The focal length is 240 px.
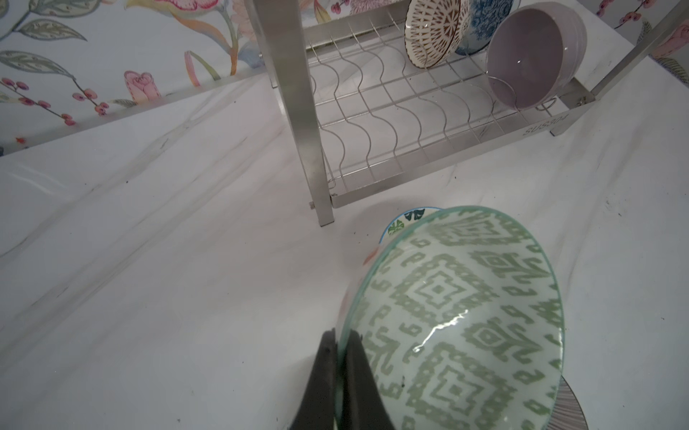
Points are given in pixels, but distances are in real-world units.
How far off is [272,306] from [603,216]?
451 mm

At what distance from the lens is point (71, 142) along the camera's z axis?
1.326 ft

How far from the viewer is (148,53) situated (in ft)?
1.326

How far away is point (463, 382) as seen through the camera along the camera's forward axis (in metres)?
0.138

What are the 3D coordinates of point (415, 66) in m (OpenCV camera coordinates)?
(0.134, -0.239, 0.433)

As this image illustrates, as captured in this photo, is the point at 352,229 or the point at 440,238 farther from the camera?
the point at 352,229

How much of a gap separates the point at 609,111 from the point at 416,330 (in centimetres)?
50.5

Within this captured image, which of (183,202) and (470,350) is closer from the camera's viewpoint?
(470,350)

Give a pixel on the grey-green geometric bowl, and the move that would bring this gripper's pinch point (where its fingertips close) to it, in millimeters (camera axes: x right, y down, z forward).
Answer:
(466, 316), offset (76, 9, 50)

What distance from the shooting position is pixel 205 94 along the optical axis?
17.10 inches

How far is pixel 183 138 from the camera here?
1.311ft

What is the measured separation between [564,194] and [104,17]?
2.299ft

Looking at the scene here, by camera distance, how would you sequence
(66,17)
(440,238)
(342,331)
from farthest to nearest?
1. (66,17)
2. (440,238)
3. (342,331)

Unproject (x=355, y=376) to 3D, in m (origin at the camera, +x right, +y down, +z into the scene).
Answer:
(0.004, 0.045, 0.070)

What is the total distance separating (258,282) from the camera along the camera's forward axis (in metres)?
0.309

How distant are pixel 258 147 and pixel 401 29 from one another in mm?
335

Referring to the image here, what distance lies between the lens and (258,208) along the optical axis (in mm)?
348

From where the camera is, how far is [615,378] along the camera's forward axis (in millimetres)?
259
